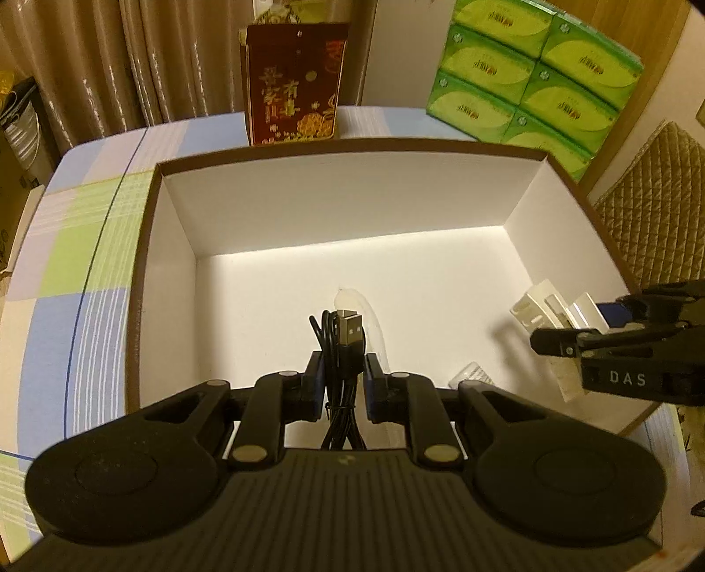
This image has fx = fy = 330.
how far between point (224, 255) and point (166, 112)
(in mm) Approx. 1183 mm
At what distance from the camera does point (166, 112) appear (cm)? Approx. 104.9 cm
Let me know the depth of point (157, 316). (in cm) Approx. 17.2 cm
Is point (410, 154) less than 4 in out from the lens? No
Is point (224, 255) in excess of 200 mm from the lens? Yes
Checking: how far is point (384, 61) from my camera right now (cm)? Approx. 98.1 cm
